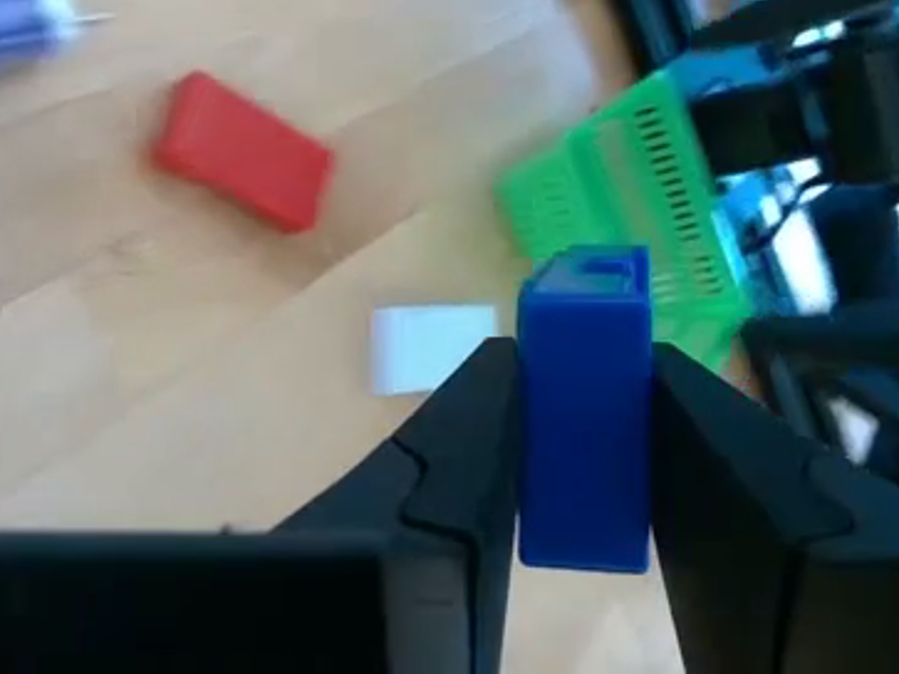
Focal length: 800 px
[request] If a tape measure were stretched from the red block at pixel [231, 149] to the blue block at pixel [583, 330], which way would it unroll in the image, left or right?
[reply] Right.
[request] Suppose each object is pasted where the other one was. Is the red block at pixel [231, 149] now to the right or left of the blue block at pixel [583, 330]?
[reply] Right.
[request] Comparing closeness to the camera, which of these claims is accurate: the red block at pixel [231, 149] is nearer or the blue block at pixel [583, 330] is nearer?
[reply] The blue block is nearer.
